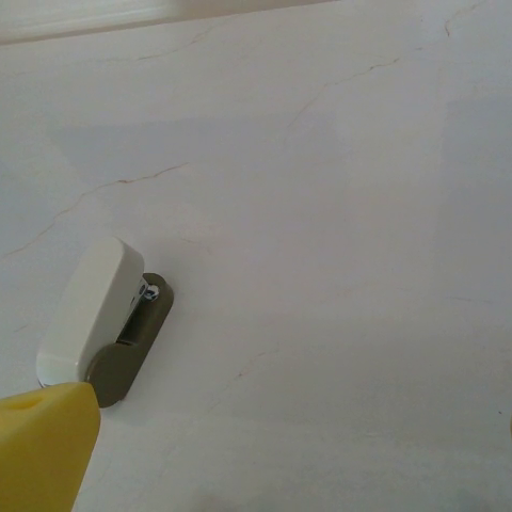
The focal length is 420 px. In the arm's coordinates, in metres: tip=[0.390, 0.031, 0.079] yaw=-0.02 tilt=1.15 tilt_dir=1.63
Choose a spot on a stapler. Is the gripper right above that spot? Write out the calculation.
Stapler: pixel (114, 306)
Where the gripper would land: (337, 470)
Offset right in the picture ≈ -0.084 m
Offset up in the picture ≈ 0.057 m
Picture right, in the arm's axes = (cos(yaw), sin(yaw)) = (cos(-0.02), sin(-0.02)) = (1.000, -0.020)
Picture up, in the arm's axes = (-sin(yaw), cos(yaw)) = (0.020, 1.000)
Move = offset right × picture right + offset up × picture up = -0.084 × (1.000, -0.020) + 0.057 × (0.020, 1.000) = (-0.083, 0.059) m
New position = tip + move = (0.390, 0.031) + (-0.083, 0.059) = (0.307, 0.090) m
Distance to move = √((-0.083)² + 0.059²) = 0.102 m
Lined up (within 0.02 m)? 0.102 ≥ 0.02, so no
